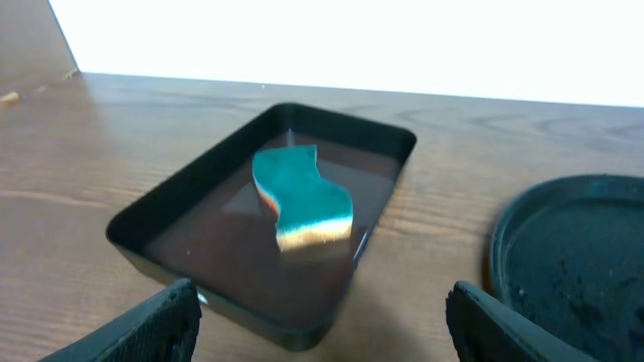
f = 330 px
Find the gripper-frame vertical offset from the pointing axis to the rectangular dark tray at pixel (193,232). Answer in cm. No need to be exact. down by 10
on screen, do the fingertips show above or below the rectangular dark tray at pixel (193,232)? below
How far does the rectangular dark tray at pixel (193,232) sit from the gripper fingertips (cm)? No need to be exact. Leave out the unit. 23
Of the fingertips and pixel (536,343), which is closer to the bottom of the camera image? pixel (536,343)
